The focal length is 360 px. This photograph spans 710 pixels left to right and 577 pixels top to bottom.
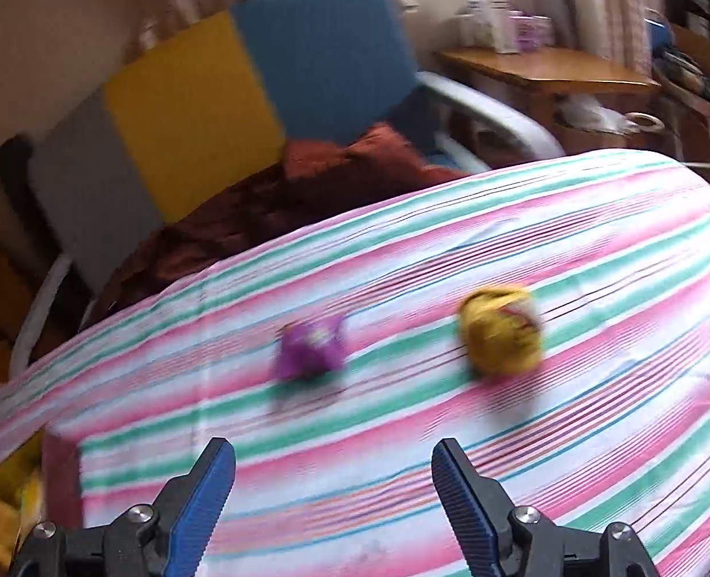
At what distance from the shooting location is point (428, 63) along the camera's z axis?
101.6 cm

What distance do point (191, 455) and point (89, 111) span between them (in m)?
0.970

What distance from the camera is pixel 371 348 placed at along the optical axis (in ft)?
0.946

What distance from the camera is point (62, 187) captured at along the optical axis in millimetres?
752

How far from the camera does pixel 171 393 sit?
1.005 ft

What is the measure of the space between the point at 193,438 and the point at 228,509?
78 millimetres

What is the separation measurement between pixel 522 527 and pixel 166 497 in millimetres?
90

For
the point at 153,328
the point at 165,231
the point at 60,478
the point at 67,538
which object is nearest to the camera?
the point at 67,538

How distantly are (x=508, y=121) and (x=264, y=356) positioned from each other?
575 mm

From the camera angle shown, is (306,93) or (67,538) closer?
(67,538)

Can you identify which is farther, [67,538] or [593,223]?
[593,223]

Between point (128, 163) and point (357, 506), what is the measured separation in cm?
96.5

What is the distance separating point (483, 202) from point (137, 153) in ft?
2.786

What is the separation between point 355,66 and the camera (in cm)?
75.9

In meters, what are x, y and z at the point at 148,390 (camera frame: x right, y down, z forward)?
(-0.219, 0.102, 0.317)

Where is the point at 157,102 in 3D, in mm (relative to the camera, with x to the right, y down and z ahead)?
(-482, -499, 714)

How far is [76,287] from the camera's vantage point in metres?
0.929

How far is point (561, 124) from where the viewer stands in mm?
774

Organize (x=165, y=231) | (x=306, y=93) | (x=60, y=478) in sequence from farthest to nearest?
1. (x=306, y=93)
2. (x=165, y=231)
3. (x=60, y=478)

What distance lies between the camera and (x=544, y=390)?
0.741 ft

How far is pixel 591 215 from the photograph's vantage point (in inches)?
13.20

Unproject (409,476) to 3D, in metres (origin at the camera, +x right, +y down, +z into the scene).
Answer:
(0.038, 0.122, 0.208)

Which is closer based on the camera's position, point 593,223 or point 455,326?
point 455,326
